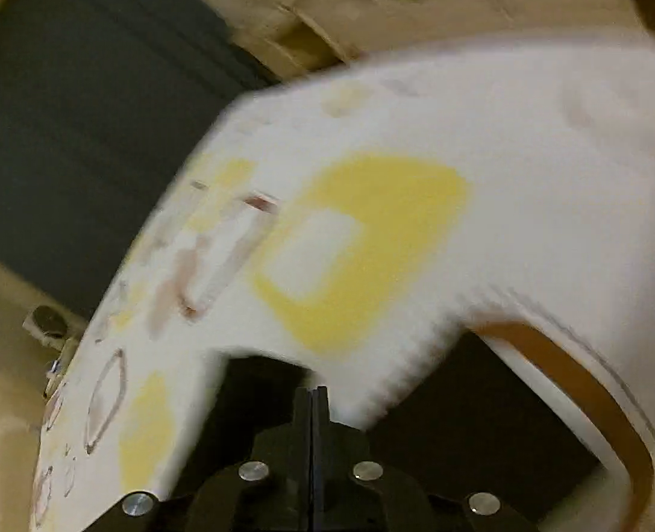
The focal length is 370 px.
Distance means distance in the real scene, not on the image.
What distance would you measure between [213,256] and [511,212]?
46.4 centimetres

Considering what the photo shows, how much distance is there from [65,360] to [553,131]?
97.03 inches

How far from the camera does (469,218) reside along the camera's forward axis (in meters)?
0.24

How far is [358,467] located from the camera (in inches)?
3.04

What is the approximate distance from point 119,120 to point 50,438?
231.1cm

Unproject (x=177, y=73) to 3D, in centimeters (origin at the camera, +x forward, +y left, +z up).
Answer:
(249.0, 115.6, 156.0)

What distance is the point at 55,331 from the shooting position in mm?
2257

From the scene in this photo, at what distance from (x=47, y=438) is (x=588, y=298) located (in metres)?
1.86

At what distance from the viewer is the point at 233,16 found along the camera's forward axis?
2512 mm

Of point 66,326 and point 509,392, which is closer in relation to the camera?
point 509,392

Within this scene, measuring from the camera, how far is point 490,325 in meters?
0.19

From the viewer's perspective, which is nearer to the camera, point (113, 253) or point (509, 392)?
point (509, 392)

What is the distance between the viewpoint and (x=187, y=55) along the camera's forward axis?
2479 millimetres

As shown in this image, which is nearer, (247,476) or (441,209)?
(247,476)

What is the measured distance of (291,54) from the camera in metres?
2.27

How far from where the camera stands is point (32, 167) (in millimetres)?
2178

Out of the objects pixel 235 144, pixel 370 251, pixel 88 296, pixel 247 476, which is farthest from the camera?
pixel 88 296

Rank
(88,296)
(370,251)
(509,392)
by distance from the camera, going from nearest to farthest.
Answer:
(509,392), (370,251), (88,296)

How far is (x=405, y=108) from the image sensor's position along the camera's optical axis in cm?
38.3

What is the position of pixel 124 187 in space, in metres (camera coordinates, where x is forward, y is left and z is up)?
(2.544, 1.568, 0.655)

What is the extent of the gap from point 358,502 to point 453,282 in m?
0.18

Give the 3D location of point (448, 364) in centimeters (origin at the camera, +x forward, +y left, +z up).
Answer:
(19.7, -6.9, -5.4)

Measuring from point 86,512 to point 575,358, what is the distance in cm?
78.0
